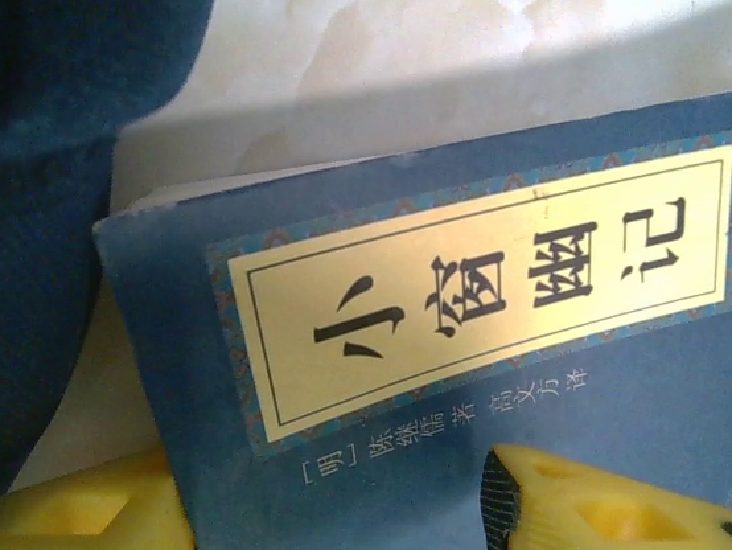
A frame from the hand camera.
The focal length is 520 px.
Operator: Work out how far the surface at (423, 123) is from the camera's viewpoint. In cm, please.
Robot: 9.4 centimetres from the camera.
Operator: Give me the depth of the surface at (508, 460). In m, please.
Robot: About 0.084 metres from the camera.
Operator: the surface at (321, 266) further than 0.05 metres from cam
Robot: yep
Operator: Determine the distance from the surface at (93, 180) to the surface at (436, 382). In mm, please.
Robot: I'd say 61 millimetres.
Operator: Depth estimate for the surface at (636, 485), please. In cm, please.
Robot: 7.4 centimetres, roughly.
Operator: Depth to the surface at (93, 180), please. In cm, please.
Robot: It's roughly 7.2 centimetres from the lens.
